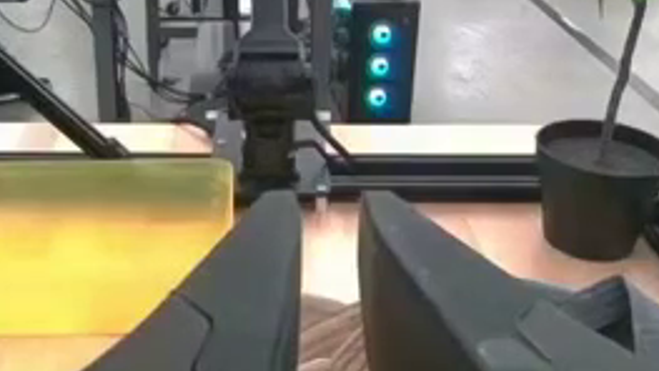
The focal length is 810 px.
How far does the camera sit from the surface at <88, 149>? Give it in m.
Roughly 0.840 m.
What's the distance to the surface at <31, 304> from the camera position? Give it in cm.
Roughly 64.8 cm.
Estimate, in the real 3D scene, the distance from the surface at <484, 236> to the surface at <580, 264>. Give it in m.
Roughly 0.088 m.
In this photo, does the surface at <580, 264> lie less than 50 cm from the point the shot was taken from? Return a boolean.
False
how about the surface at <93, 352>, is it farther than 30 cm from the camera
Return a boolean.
True
